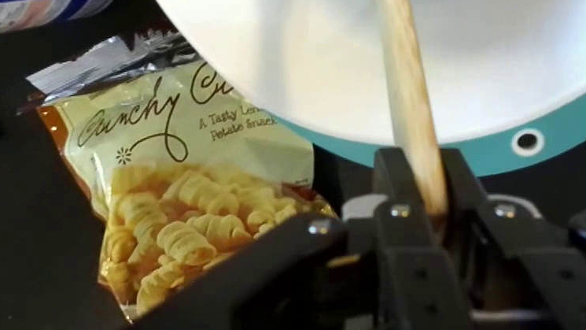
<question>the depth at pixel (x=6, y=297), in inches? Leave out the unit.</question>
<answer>24.2</answer>
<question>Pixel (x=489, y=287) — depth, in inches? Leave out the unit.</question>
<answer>4.8</answer>
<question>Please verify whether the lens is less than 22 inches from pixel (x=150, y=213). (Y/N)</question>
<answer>Y</answer>
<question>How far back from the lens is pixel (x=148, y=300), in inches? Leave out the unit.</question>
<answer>18.3</answer>
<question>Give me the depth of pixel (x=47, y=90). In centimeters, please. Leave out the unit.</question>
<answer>45.5</answer>
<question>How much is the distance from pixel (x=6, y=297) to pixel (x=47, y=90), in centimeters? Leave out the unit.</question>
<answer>27.0</answer>
